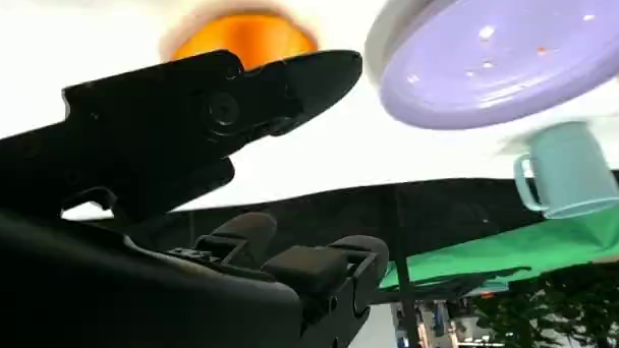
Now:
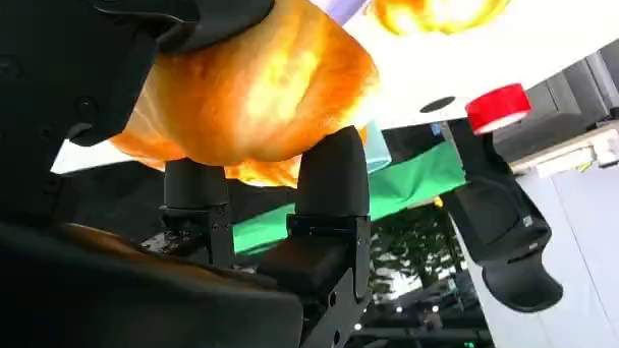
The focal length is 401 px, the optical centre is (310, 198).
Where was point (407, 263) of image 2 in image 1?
[582, 329]
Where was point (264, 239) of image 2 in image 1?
[446, 271]
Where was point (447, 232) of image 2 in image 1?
out of view
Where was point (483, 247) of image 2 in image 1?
out of view
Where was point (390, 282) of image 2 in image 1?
[558, 347]
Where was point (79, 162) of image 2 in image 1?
[330, 184]
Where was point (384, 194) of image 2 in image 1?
[579, 240]
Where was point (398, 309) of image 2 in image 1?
out of view
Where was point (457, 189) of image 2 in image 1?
out of view
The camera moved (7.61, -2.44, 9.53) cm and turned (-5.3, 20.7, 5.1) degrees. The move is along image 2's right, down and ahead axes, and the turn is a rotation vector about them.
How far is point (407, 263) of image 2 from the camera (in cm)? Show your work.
Match in image 1: (582, 329)
Lens distortion: small
Without the rotation = (582, 329) rotated by (5.3, -20.7, -5.1) degrees = (410, 258)
Shift in y = 258 - 263 = -5 px, too small to triangulate
Depth by eye ≈ 447.8 cm
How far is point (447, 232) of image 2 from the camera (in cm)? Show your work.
Match in image 1: out of view, so can't triangulate
Depth by eye ≈ 441.6 cm
